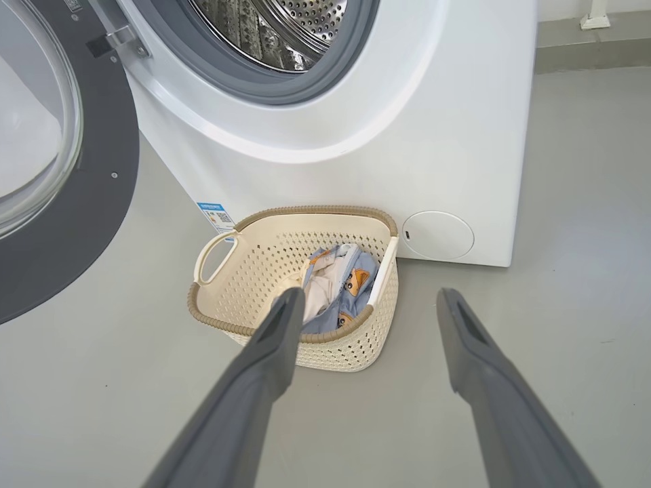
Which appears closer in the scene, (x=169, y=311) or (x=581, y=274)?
(x=581, y=274)

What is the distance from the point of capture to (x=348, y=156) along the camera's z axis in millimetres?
430

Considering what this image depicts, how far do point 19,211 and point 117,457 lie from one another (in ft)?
1.179

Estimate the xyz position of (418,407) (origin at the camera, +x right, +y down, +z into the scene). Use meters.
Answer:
(0.111, 0.197, 0.396)

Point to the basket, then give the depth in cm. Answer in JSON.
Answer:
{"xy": [312, 212], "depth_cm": 52.8}

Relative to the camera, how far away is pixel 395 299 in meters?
0.463

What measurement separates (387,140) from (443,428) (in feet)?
1.106

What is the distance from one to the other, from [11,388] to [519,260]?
3.115 ft

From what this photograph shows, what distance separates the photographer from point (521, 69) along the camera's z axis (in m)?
0.276

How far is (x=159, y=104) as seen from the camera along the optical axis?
1.644 feet

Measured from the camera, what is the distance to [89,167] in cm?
44.7

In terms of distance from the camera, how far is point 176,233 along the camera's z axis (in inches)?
34.45

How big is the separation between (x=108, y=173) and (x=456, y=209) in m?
0.457

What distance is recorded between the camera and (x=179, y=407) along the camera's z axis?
0.519 metres

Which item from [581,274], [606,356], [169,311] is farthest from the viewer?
[169,311]

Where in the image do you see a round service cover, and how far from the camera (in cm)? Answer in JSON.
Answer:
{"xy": [439, 235], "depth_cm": 46.7}

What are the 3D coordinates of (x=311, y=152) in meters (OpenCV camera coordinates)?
(-0.019, -0.125, 0.467)

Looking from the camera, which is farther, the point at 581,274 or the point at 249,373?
the point at 581,274

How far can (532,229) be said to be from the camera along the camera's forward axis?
51.5 cm
